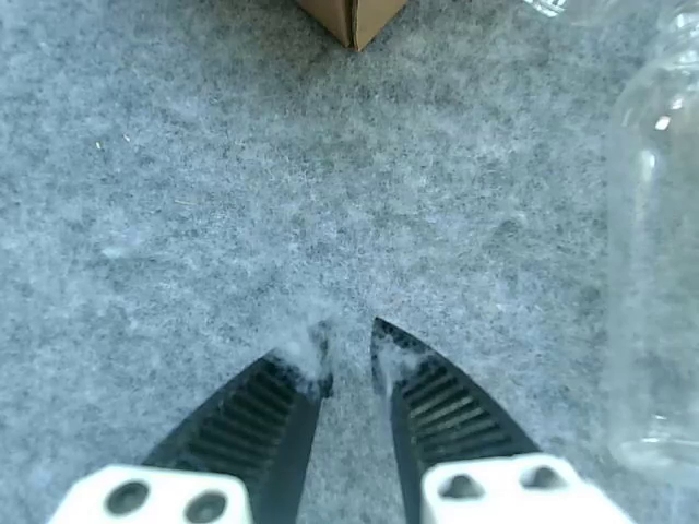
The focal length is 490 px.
How much distance separates the camera from the bottle at pixel <655, 251> in meters? Answer in a sentence.
Answer:
The bottle at pixel <655, 251> has a depth from the camera of 0.129 m.
Determine whether pixel <674, 443> is positioned at a distance of less than 0.05 m from the camera. Answer yes or no.
Answer:
No.
I want to know how far pixel <72, 452> is from the camera. I need it in meters. Answer in a sentence.
Answer:
Looking through the camera, pixel <72, 452> is about 0.134 m away.
How far away from the viewer does pixel <560, 274> sit in meters? Answer in a sentence.
Answer:
Along the camera's viewing axis, pixel <560, 274> is 0.130 m out.
Using depth, how far is the bottle at pixel <655, 251> from pixel <560, 274> in meters? Answer in a sentence.
Answer:
A straight line from the bottle at pixel <655, 251> to pixel <560, 274> would be 0.025 m long.
Quick one: depth of pixel <631, 59> in meters? Answer in a sentence.
Answer:
Pixel <631, 59> lies at roughly 0.133 m from the camera.
Camera distance of pixel <48, 318> in meters? Answer in a sentence.
Answer:
Along the camera's viewing axis, pixel <48, 318> is 0.137 m out.
